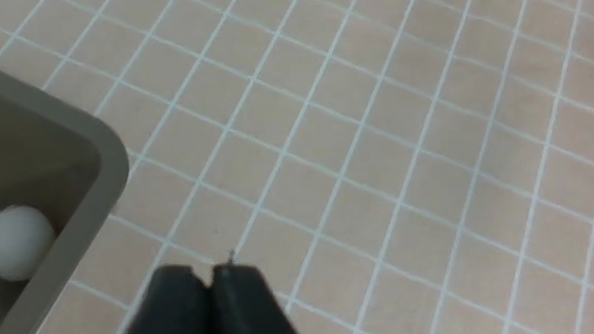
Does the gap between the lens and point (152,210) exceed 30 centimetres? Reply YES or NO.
YES

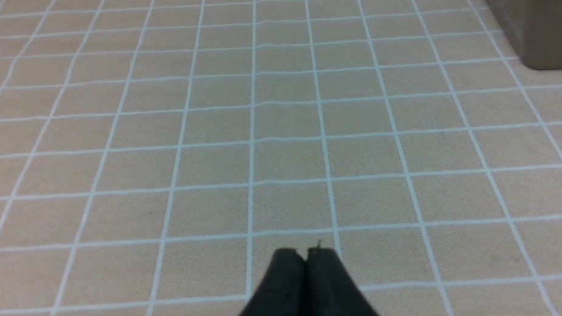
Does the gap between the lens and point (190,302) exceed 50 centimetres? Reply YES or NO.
NO

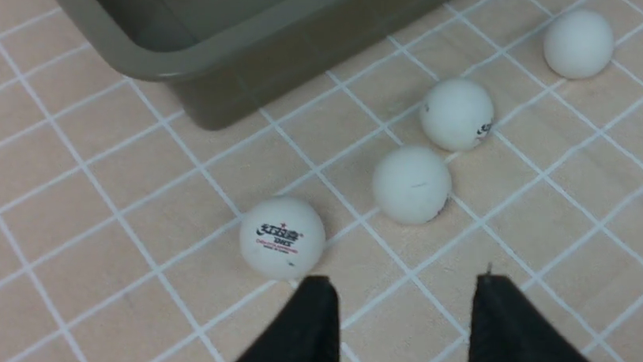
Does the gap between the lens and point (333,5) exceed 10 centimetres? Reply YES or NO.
YES

